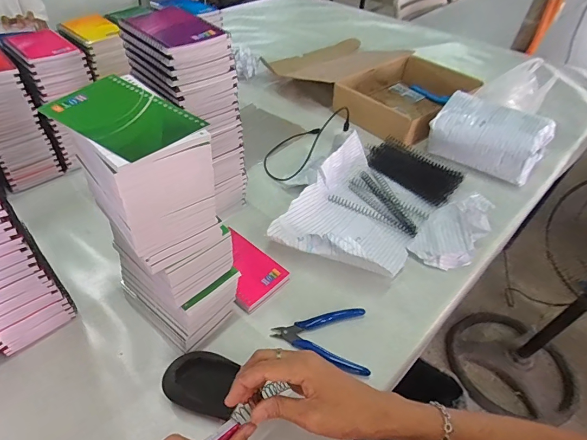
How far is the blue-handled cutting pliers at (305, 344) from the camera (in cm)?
49.5
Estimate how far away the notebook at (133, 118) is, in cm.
31.4
